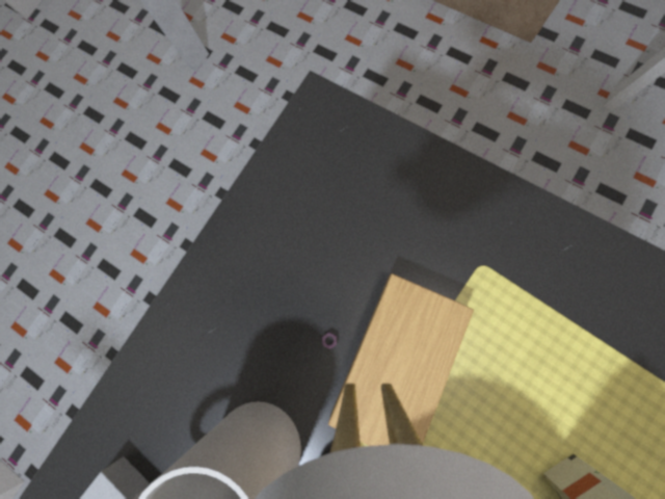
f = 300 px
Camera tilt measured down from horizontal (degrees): 80
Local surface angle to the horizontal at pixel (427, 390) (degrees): 0
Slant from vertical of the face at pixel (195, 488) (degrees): 0
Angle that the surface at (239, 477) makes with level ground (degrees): 90
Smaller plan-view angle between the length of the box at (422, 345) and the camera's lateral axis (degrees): 66
